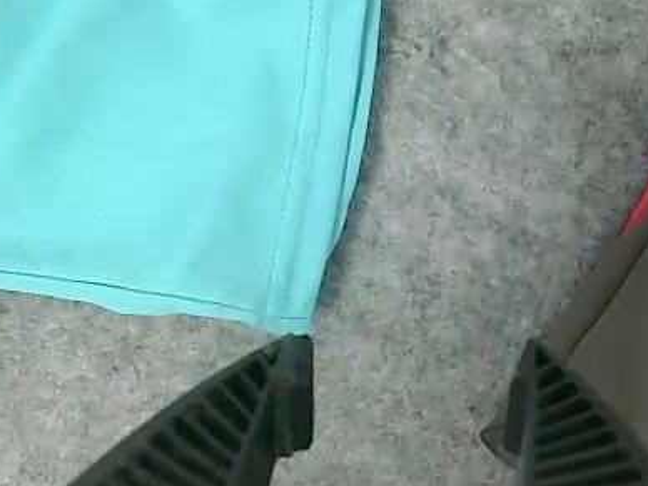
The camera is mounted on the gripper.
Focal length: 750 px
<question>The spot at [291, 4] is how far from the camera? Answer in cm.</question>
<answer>26.5 centimeters from the camera.</answer>
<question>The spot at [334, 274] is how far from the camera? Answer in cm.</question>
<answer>27.7 centimeters from the camera.</answer>
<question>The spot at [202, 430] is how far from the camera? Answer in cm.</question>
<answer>10.6 centimeters from the camera.</answer>
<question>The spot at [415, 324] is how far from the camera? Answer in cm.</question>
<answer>27.9 centimeters from the camera.</answer>
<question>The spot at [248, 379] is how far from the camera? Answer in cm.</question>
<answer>12.0 centimeters from the camera.</answer>
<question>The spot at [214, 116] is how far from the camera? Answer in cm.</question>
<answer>26.8 centimeters from the camera.</answer>
